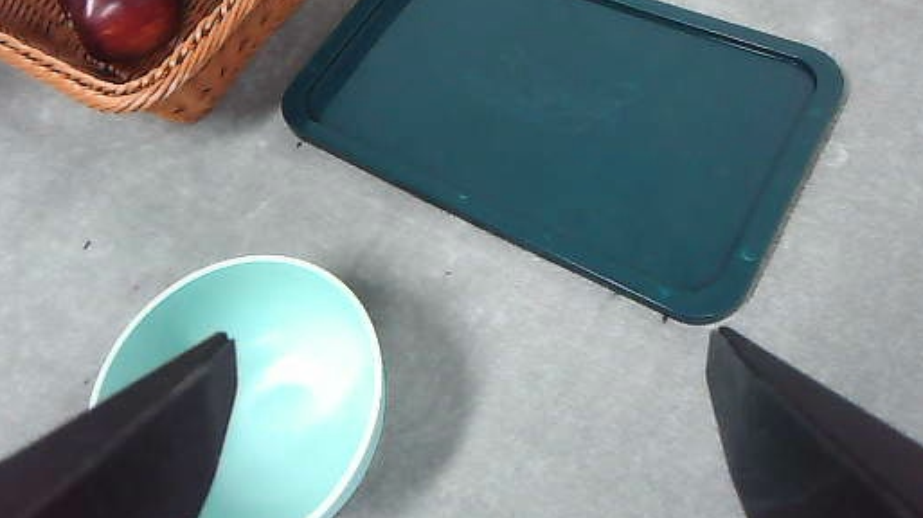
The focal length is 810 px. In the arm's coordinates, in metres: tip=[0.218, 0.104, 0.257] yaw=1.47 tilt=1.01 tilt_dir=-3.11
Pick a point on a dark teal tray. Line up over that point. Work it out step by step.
Dark teal tray: at (565, 119)
Where the gripper would land: below the image
Offset right in the image ≈ 0.005 m
Offset up in the image ≈ 0.219 m
Image right, in the arm's axes = (cos(yaw), sin(yaw)) = (cos(1.47), sin(1.47)) = (0.101, 0.995)
Image up, in the arm's axes = (-sin(yaw), cos(yaw)) = (-0.995, 0.101)
Move = offset right × image right + offset up × image up = 0.005 × (0.101, 0.995) + 0.219 × (-0.995, 0.101) = (-0.217, 0.027) m
Goal = tip + move = (0.218, 0.104) + (-0.217, 0.027) = (0.001, 0.131) m
Distance to move = √((-0.217)² + 0.027²) = 0.219 m
Lined up before moving (within 0.02 m)? 0.219 ≥ 0.02, so no
